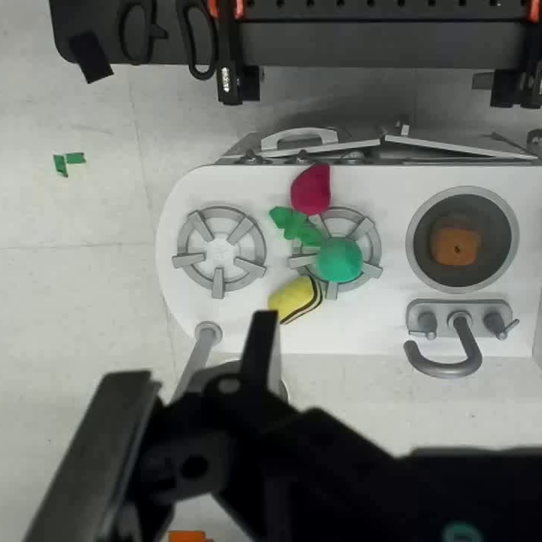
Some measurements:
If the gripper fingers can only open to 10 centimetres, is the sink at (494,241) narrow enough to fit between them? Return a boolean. false
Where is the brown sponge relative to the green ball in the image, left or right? right
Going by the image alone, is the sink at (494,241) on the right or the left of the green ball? right
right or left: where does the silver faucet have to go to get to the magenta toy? left
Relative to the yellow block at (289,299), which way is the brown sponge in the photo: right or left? right
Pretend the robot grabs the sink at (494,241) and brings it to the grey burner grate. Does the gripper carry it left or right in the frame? left
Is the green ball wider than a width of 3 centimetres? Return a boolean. true
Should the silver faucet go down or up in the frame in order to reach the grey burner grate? up
